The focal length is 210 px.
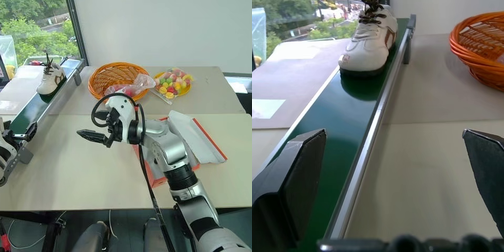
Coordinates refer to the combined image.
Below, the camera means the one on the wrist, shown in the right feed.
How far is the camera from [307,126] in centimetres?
21.5

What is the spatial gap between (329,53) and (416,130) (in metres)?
0.358

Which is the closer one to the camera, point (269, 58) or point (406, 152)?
point (406, 152)

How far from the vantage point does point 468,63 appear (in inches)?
13.06

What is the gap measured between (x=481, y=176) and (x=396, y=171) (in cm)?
15.9

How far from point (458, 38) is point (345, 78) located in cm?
23.9

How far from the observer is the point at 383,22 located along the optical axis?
31.6 centimetres

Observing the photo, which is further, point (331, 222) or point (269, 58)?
point (269, 58)

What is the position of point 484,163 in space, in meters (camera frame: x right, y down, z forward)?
(0.044, 0.016, 0.085)

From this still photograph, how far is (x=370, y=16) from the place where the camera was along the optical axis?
312 millimetres

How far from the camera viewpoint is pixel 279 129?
0.322 m

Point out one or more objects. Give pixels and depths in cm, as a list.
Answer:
- shoe [370,38]: 29.4 cm
- green conveyor [350,123]: 21.3 cm

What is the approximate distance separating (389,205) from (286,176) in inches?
6.45

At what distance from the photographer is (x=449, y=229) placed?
18.5cm

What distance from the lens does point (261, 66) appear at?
528mm

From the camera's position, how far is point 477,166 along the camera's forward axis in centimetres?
9.2

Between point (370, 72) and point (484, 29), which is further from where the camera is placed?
point (484, 29)

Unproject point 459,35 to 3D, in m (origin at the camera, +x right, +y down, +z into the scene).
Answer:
(0.164, -0.181, 0.414)
